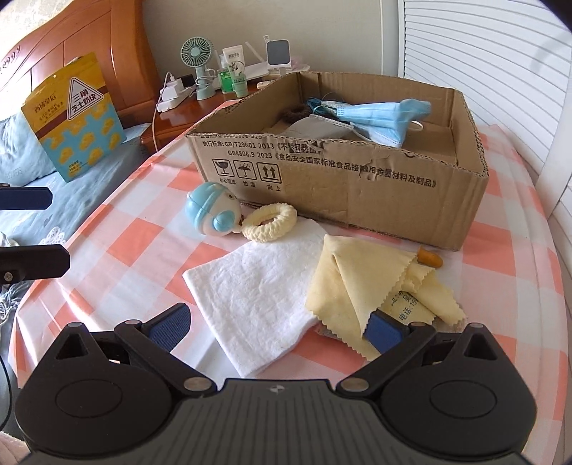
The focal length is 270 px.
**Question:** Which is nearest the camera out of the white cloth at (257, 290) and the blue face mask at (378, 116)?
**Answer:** the white cloth

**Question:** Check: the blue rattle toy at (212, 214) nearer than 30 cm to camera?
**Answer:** yes

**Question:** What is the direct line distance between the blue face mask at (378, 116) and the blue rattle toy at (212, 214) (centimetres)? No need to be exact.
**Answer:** 19 cm

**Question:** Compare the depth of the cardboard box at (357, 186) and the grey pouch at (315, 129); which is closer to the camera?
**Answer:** the cardboard box

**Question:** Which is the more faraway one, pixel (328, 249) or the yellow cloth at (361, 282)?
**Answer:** pixel (328, 249)

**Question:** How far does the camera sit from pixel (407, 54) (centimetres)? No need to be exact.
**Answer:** 64 cm

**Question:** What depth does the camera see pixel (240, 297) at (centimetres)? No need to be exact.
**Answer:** 18 cm

